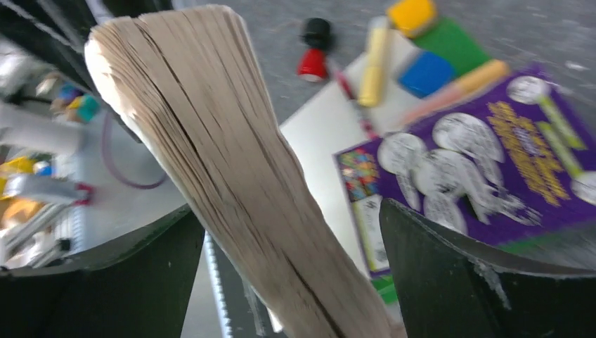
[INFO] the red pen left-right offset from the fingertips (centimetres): 8.1 right
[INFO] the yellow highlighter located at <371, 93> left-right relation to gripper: right
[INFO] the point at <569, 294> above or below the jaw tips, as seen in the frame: below
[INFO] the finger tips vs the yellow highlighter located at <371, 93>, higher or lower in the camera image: lower
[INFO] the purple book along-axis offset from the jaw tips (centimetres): 7.9
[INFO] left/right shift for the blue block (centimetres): 13.9 right
